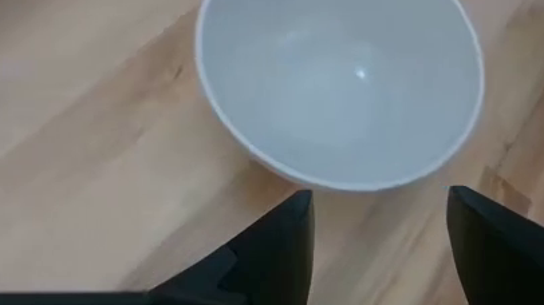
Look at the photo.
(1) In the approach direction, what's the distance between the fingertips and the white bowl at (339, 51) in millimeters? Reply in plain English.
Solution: The white bowl at (339, 51) is 188 mm ahead.
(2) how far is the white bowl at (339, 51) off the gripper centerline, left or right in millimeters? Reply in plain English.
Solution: Maybe 10 mm to the left.
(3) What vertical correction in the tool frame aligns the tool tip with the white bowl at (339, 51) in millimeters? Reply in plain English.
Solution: Jog 8 mm up.
